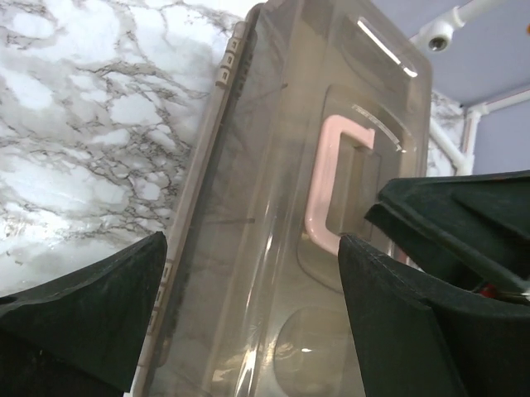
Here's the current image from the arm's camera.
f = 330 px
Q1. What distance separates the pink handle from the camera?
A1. 10.4 inches

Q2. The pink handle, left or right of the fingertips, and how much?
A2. 2.5 inches to the right

